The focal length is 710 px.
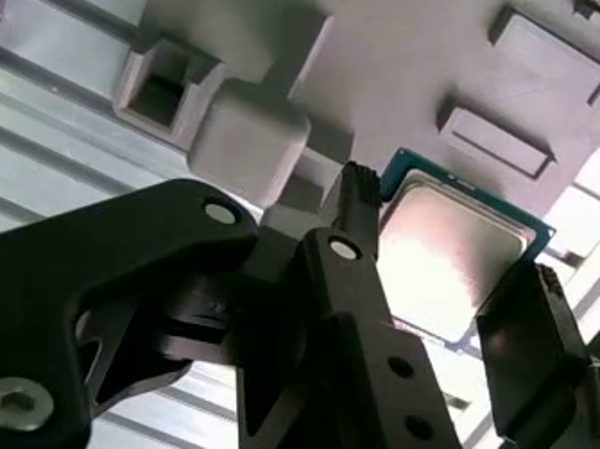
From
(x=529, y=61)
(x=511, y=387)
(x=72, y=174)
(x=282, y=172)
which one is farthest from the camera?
(x=72, y=174)

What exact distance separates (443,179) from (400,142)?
0.21 meters

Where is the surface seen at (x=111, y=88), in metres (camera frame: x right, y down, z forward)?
(-0.090, -0.065, 0.367)

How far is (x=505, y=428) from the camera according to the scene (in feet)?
0.42

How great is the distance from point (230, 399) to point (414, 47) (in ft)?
0.81

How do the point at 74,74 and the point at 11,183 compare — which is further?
the point at 11,183

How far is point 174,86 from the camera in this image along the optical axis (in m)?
0.34

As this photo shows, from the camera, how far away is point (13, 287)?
0.265 feet

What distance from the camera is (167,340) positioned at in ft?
0.35

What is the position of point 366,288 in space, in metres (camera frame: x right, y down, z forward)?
(0.010, 0.009, 0.103)

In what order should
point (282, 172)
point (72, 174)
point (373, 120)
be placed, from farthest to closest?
point (72, 174) > point (373, 120) > point (282, 172)

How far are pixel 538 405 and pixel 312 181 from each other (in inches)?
9.93

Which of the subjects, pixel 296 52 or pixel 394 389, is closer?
pixel 394 389

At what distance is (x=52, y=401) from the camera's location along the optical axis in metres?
0.07

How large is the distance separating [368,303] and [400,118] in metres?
0.26

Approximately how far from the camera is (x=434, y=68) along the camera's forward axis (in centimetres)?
33.3

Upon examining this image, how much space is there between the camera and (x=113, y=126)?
1.234 ft

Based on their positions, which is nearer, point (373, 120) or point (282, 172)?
point (282, 172)

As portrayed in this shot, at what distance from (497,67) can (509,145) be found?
0.04 meters

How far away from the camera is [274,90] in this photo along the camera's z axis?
22.3cm

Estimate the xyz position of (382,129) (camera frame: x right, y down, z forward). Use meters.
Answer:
(0.041, -0.046, 0.350)

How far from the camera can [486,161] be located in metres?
0.35

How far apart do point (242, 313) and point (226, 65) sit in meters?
0.25
